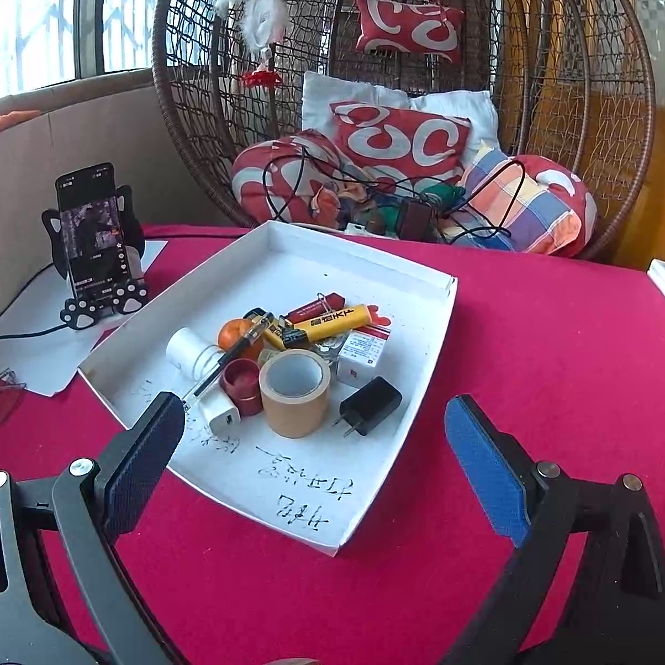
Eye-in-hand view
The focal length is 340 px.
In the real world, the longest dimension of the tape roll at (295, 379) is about 6.5 centimetres.
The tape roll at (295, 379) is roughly 4.5 centimetres across.
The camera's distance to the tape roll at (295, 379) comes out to 24.5 centimetres.
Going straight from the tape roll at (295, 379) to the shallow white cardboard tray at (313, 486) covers 8.0 centimetres.
